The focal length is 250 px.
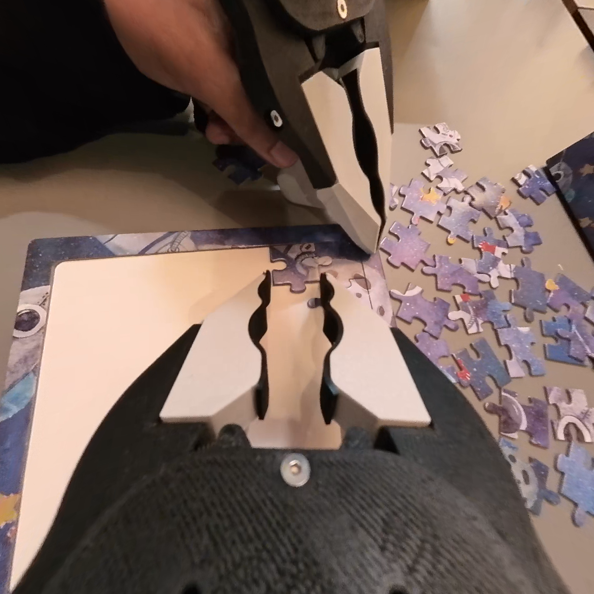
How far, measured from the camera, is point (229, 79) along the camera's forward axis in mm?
108

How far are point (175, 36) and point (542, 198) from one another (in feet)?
0.91

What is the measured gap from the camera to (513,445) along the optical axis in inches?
5.84

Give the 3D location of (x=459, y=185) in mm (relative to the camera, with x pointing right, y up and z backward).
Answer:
(131, 90, -202)

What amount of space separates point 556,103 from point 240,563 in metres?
0.41

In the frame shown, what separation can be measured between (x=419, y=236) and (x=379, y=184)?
0.209 feet

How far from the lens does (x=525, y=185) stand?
210 millimetres

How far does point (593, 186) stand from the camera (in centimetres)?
19.4

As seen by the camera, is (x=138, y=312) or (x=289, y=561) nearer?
(x=289, y=561)

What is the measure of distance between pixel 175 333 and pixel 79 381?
0.05 m

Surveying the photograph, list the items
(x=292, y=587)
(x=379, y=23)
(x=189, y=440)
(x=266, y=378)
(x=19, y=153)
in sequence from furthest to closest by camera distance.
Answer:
(x=19, y=153) > (x=379, y=23) > (x=266, y=378) > (x=189, y=440) > (x=292, y=587)

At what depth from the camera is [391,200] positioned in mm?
190

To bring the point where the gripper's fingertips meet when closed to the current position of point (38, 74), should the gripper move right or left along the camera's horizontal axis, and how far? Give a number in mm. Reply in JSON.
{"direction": "left", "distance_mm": 130}

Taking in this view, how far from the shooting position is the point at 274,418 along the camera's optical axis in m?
0.14

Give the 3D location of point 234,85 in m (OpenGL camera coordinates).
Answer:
(-0.027, 0.092, -0.109)

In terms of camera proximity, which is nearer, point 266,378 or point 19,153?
point 266,378

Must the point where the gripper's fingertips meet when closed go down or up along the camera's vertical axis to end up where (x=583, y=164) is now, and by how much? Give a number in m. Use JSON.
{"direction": "up", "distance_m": 0.091}

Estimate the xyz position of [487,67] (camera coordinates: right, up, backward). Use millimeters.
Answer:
(193, 232, -253)

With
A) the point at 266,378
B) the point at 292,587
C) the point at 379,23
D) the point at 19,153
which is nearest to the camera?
the point at 292,587

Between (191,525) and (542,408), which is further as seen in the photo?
(542,408)

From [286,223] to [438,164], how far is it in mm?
141

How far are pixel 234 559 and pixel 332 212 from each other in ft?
0.44

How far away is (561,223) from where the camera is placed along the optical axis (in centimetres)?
20.5

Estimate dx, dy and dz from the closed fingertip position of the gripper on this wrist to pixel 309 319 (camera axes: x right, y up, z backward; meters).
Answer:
(0.008, -0.028, -0.003)

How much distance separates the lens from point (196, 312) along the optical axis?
148mm

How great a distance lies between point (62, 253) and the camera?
14.8 cm

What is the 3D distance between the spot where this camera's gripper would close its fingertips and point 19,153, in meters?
0.19
